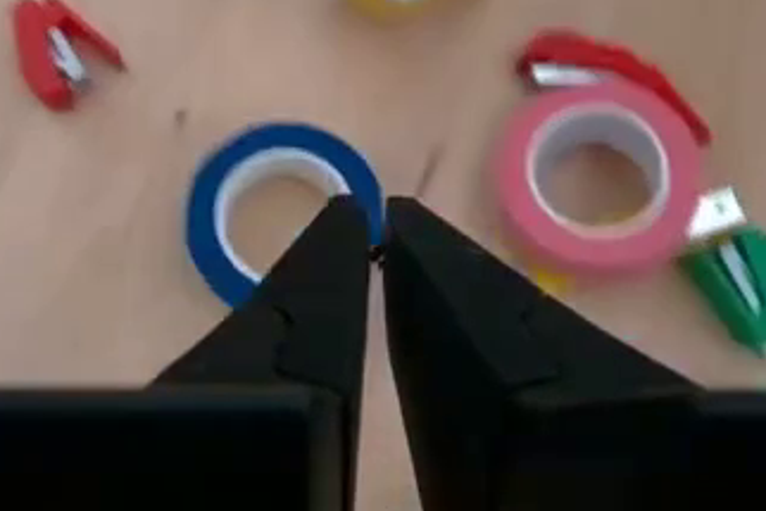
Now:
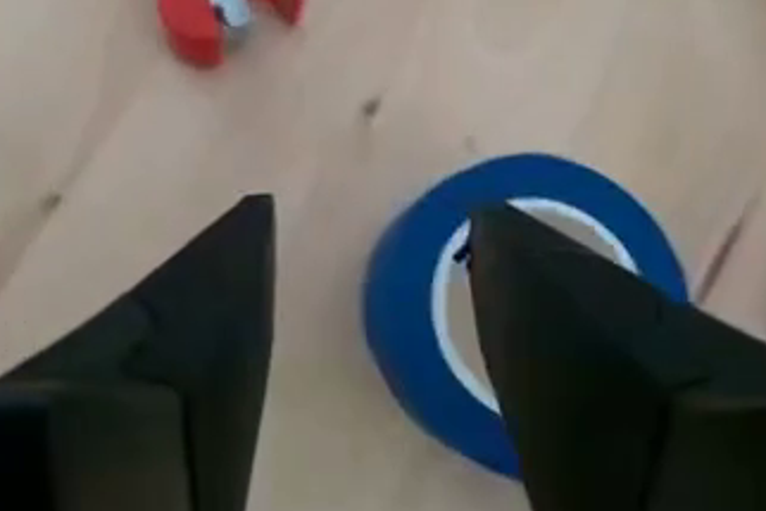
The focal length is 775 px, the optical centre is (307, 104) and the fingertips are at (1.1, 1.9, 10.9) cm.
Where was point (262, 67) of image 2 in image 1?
[106, 102]
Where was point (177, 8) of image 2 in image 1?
[35, 75]
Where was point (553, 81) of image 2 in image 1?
[301, 75]
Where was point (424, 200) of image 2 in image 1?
[211, 163]
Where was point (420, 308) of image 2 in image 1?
[214, 231]
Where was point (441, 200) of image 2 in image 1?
[220, 161]
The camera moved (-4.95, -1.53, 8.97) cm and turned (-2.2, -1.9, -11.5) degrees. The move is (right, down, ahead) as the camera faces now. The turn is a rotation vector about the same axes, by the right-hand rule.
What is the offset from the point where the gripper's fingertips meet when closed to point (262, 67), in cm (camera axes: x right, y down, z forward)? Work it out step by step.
Match in image 1: (106, 102)
Lens distortion: small
Corrected for the turn = (106, 102) rotated by (2.2, 1.9, 11.5) degrees = (140, 35)
Disparity in x = 140 - 262 = -122 px
Pixels from centre = 140 - 307 = -167 px
Depth = (focal length · move right - pixels from centre · move ahead) / disparity = (775 · (-4.95) - (-167) · 8.97) / (-122) = (-3836.25 - (-1497.99)) / (-122) = -2338.26 / (-122) = 19.2 cm
Right of the camera = (x - centre x) · depth / focal length = (262 - 307) · 19.2 / 775 = -1.1 cm
Down from the camera = (y - centre y) · depth / focal length = (67 - 104) · 19.2 / 775 = -0.9 cm
From the fingertips = (right, down, depth) - fingertips = (-1.1, -0.9, 19.2) - (1.1, 1.9, 10.9) = (-2.2, -2.8, 8.3) cm
Between the fingers? no
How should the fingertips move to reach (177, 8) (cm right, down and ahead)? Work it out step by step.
Match in image 1: (35, 75)
Lens distortion: small
Corrected for the turn = (35, 75) rotated by (2.2, 1.9, 11.5) degrees = (77, -5)
Disparity in x = 77 - 177 = -100 px
Pixels from centre = 77 - 307 = -230 px
Depth = (focal length · move right - pixels from centre · move ahead) / disparity = (775 · (-4.95) - (-230) · 8.97) / (-100) = (-3836.25 - (-2063.1)) / (-100) = -1773.15 / (-100) = 17.7 cm
Right of the camera = (x - centre x) · depth / focal length = (177 - 307) · 17.7 / 775 = -3.0 cm
Down from the camera = (y - centre y) · depth / focal length = (8 - 104) · 17.7 / 775 = -2.2 cm
From the fingertips = (right, down, depth) - fingertips = (-3.0, -2.2, 17.7) - (1.1, 1.9, 10.9) = (-4.1, -4.1, 6.8) cm
Between the fingers? no
